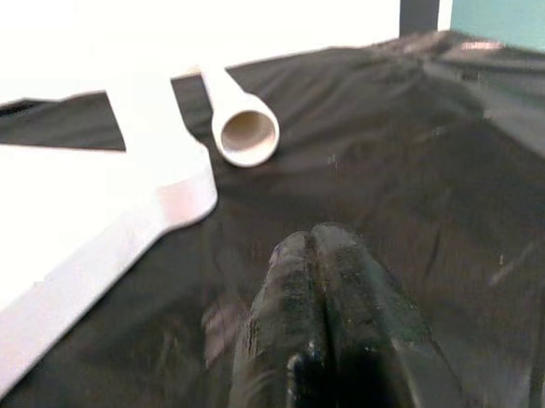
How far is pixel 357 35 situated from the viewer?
663 mm

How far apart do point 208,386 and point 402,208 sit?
5.83 inches

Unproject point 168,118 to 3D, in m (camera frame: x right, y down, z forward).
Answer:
(-0.059, -0.048, 0.215)

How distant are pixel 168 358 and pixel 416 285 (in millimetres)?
117

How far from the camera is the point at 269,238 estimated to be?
225 mm

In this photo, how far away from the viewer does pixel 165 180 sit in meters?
0.219

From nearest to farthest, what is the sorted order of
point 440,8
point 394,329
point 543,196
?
point 394,329
point 543,196
point 440,8

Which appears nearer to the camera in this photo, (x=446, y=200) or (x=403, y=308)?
(x=403, y=308)

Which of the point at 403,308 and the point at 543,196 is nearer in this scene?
the point at 403,308

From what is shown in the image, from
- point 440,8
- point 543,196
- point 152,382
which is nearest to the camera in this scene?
point 152,382

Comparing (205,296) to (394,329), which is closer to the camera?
(394,329)

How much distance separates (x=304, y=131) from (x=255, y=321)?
285 mm

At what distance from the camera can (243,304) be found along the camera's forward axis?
183mm

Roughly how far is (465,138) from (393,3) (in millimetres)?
470

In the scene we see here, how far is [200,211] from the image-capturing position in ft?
0.765

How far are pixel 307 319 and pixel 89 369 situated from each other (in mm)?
142

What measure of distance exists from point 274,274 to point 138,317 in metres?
0.134

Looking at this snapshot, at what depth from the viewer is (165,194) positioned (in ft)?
0.717

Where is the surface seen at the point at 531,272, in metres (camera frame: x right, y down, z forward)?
(0.122, 0.032, 0.175)

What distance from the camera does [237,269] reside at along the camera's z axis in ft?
0.668

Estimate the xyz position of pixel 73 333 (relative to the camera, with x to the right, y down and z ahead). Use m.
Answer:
(-0.094, 0.061, 0.181)

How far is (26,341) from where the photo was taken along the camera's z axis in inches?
6.55

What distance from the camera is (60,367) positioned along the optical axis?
0.545ft
